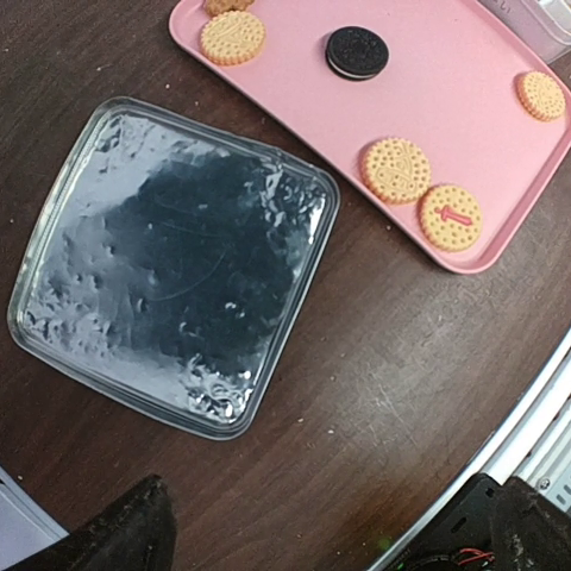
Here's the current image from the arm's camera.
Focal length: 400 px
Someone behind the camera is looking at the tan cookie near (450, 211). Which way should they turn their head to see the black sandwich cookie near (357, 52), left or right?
Left.
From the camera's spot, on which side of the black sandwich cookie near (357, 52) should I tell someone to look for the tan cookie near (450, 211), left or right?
Right.
